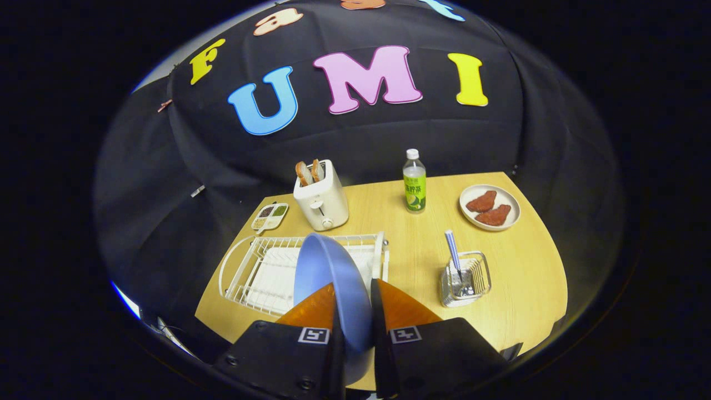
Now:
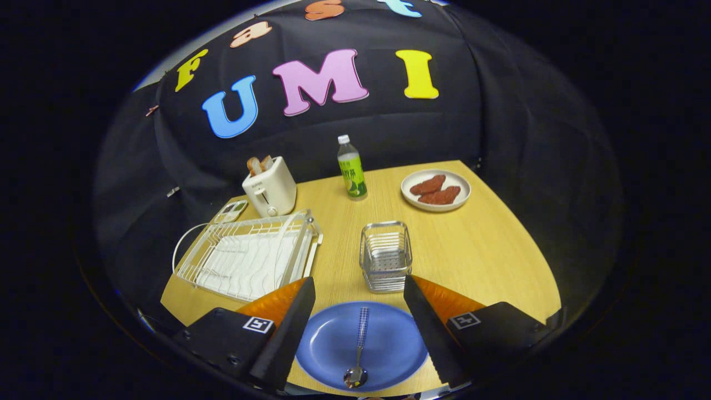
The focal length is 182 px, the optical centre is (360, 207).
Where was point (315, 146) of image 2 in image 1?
[362, 148]
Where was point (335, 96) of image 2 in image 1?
[387, 97]
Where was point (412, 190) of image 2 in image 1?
[468, 206]
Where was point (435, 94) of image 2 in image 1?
[485, 102]
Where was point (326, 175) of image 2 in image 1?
[374, 180]
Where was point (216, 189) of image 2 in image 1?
[247, 187]
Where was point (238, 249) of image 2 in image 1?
[292, 264]
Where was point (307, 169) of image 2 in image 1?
[352, 171]
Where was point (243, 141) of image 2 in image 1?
[279, 139]
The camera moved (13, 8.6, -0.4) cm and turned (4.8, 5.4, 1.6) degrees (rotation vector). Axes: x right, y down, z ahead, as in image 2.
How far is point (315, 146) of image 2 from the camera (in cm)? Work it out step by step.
Match in image 1: (362, 148)
Lens distortion: too large to triangulate
Depth by eye ≈ 71.5 cm
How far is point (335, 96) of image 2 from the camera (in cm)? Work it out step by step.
Match in image 1: (387, 97)
Lens distortion: too large to triangulate
Depth by eye ≈ 58.7 cm
